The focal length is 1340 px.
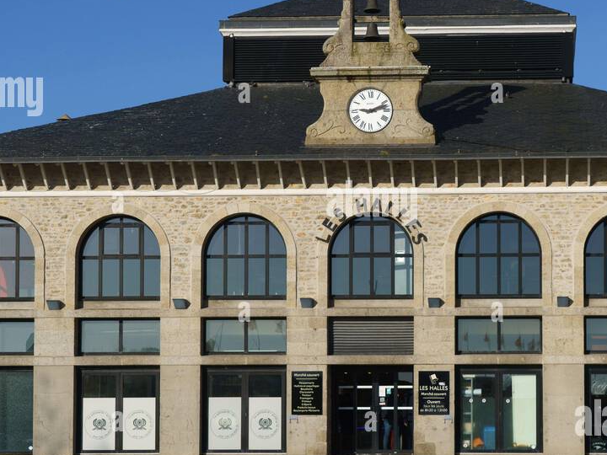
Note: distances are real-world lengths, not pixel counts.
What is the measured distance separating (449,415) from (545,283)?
413cm

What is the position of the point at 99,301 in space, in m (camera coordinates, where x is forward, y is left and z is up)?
(35.30, 5.33, -1.93)

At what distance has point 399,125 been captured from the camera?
3483 centimetres

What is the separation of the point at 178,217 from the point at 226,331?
10.5ft

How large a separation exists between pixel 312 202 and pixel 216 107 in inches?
223

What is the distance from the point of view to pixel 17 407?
3537cm

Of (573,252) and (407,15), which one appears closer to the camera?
(573,252)

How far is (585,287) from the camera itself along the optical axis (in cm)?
3373

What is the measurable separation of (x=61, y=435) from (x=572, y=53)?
60.9 ft

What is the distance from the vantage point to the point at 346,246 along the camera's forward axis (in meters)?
34.7

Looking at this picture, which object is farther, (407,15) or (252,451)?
(407,15)

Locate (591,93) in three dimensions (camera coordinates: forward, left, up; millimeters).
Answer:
(38176, -8259, 3839)

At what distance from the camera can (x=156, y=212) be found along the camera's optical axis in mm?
35059

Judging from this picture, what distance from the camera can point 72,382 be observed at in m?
34.9

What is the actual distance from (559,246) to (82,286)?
12442mm

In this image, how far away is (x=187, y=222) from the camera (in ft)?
115

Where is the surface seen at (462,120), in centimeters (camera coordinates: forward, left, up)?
(3646, -433, 293)

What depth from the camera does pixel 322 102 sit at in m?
38.5

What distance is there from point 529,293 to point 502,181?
294 centimetres

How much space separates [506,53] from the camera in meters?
39.9
